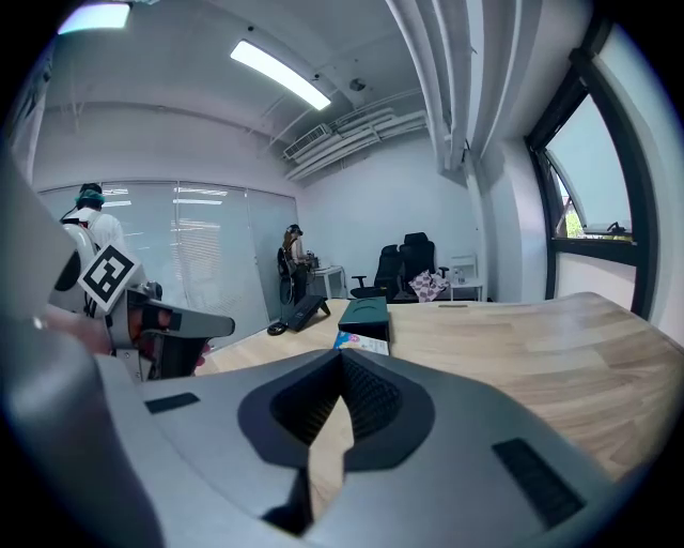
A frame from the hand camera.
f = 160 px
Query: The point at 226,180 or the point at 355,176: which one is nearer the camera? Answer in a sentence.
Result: The point at 226,180 is nearer the lens.
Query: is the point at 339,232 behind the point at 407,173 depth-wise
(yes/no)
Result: Yes
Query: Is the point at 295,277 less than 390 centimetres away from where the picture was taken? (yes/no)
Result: Yes
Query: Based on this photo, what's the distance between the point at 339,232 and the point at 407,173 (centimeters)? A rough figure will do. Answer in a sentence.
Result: They're about 159 centimetres apart.
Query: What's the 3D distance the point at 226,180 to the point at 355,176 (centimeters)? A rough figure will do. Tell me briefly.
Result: 227 centimetres or so.
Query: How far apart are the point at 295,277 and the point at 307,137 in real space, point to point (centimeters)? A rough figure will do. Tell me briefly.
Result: 231 centimetres
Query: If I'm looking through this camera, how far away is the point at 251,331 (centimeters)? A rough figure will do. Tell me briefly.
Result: Close to 249 centimetres.
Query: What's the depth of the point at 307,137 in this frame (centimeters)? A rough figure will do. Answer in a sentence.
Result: The camera is 217 centimetres from the point at 307,137.
